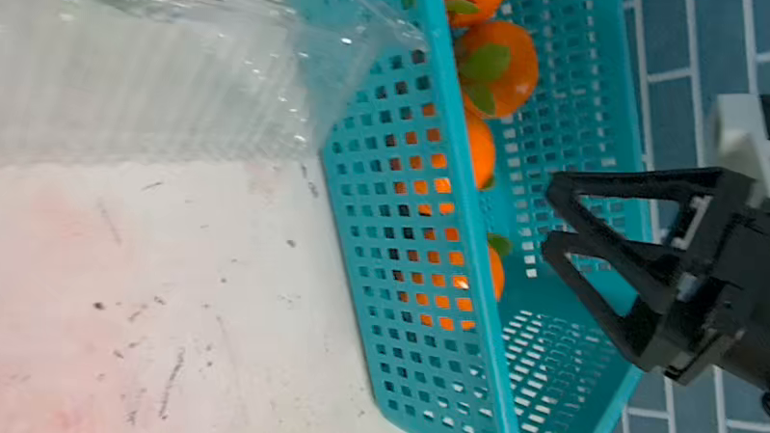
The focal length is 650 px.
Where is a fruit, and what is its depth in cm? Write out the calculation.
Location: (493, 52)
Opposite edges: (489, 21), (507, 117)
Apparent size = sqrt((507 - 489)^2 + (117 - 21)^2) = 98 px
True size: about 5.8 cm
Distance = focal length * true size / apparent size = 650 * 5.8 / 98 = 38.5 cm
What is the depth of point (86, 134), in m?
0.250
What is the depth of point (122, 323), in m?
0.259
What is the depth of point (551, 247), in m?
0.359
